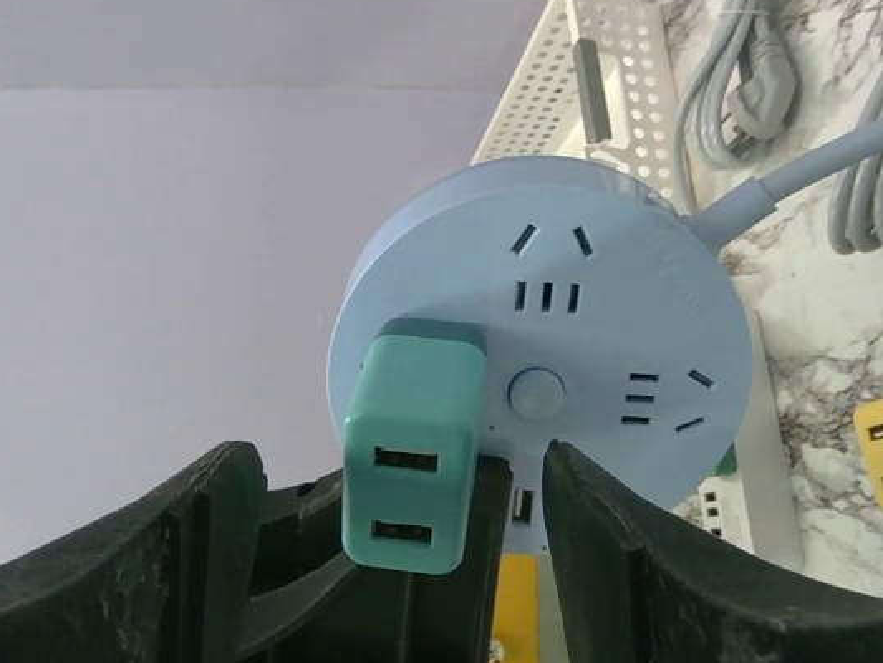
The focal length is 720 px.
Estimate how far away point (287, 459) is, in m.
0.76
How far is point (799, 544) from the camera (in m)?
0.41
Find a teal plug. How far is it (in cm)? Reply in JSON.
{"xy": [413, 421], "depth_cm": 14.3}
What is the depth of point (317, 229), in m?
0.77
